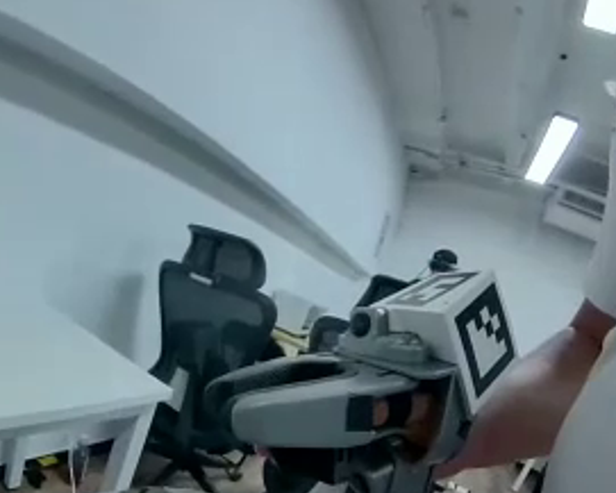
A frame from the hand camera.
**What's the distance to pixel (x=51, y=198) from the camera position (m)? Use a full sentence.**
From the viewpoint of this photo, pixel (x=51, y=198) is 0.88 metres away.

**Which of the two, pixel (x=321, y=96) or pixel (x=323, y=414), is further from the camera? Use a full sentence.**
Of pixel (x=321, y=96) and pixel (x=323, y=414), the camera is farther from pixel (x=321, y=96).

**Say the depth of pixel (x=419, y=62). (Unit: m) Use a full sentence.**
The camera is separated from pixel (x=419, y=62) by 3.38 metres.

